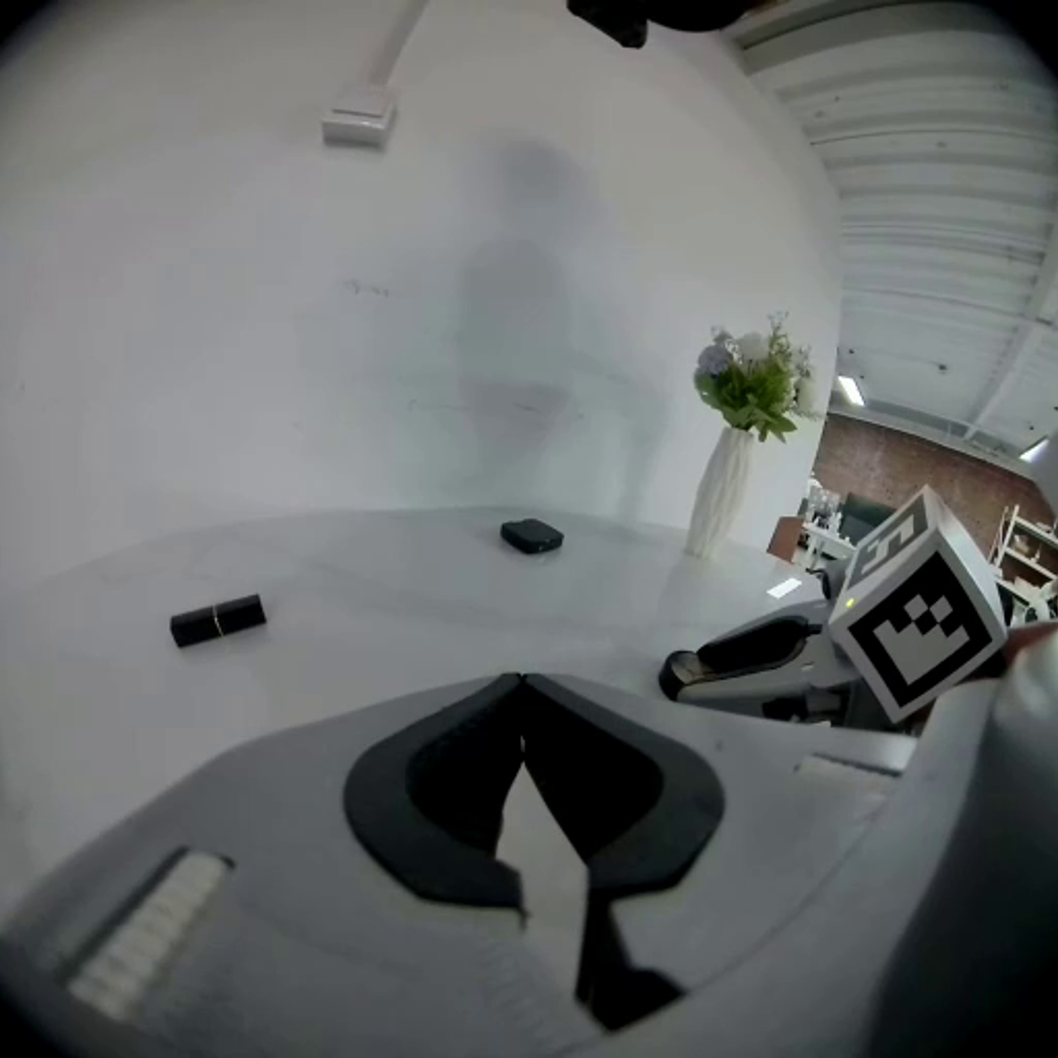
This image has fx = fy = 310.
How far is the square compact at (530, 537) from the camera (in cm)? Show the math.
Actual size ≈ 8.3 cm
Edge pixels: (501, 537), (563, 537)
Apparent size = 563 − 501 = 62 px
Distance from the camera = focal length × actual size / apparent size = 310 × 8.3 / 62 = 41.5 cm
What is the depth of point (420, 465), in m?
0.458
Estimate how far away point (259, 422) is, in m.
0.334
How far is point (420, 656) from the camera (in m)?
0.214
